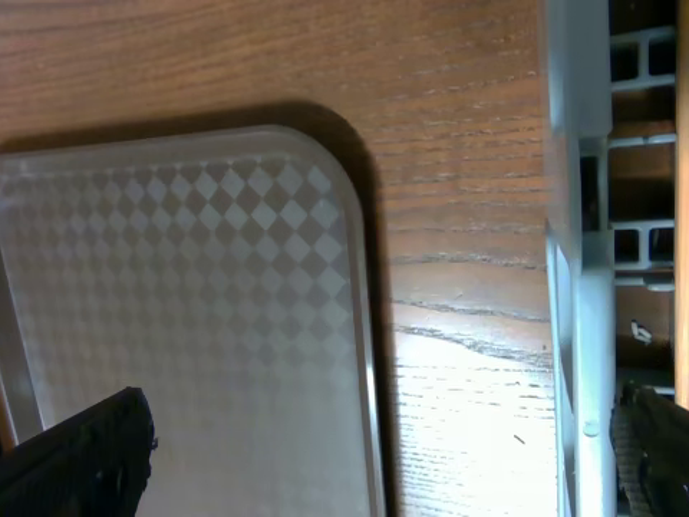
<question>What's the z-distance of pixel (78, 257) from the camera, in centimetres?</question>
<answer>approximately 31.5 centimetres</answer>
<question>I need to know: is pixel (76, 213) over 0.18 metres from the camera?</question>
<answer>yes</answer>
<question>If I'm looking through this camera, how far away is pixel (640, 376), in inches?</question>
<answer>approximately 7.5 inches</answer>
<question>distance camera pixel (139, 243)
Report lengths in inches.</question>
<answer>approximately 11.4 inches</answer>
